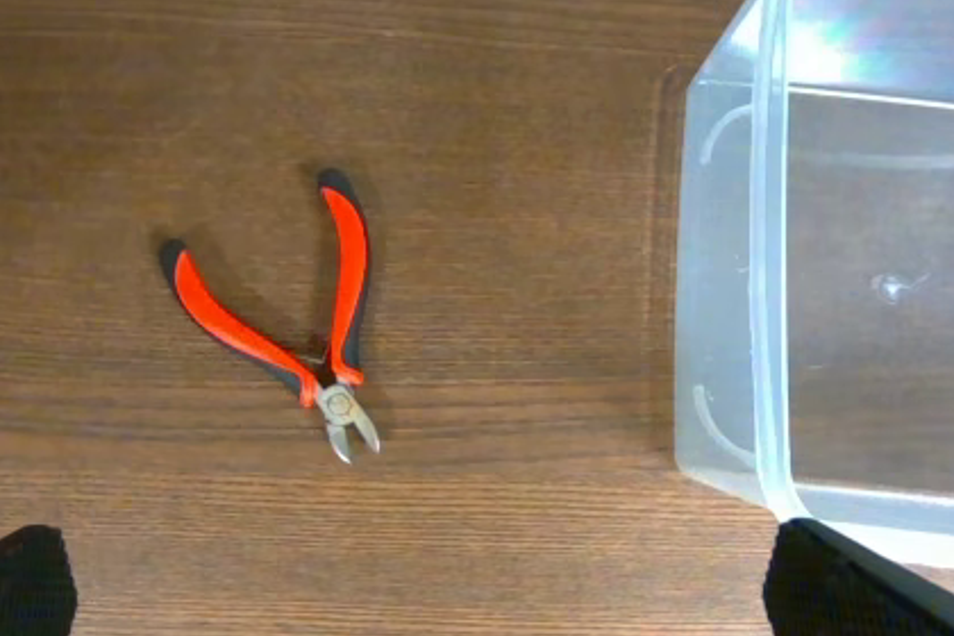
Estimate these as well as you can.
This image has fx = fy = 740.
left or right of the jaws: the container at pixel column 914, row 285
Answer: right
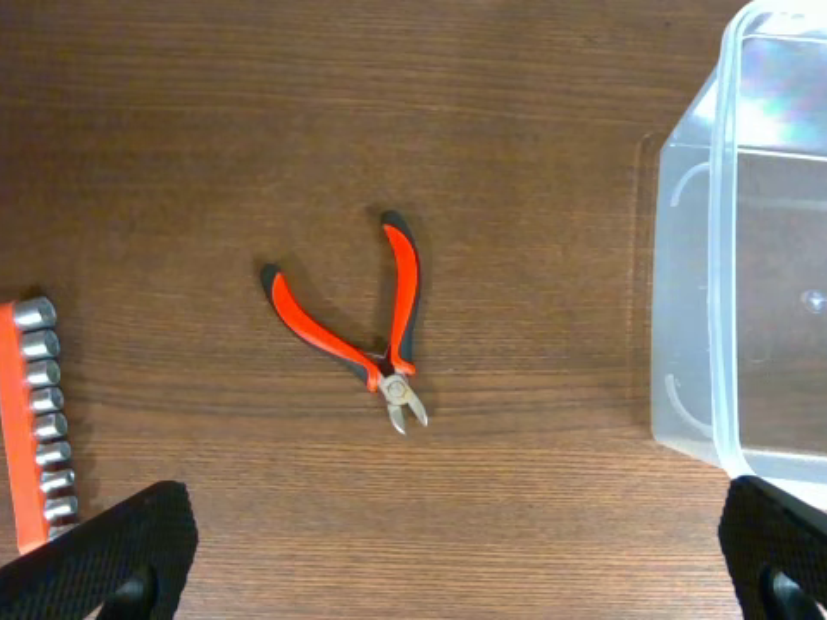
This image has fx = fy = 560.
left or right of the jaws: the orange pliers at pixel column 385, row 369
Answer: left
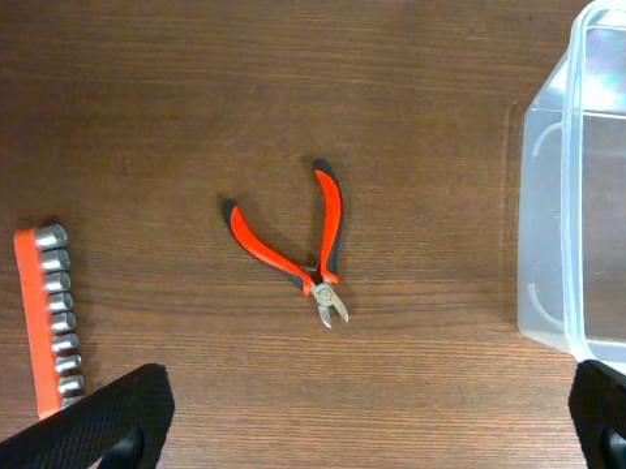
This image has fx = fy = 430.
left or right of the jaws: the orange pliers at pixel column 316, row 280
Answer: left
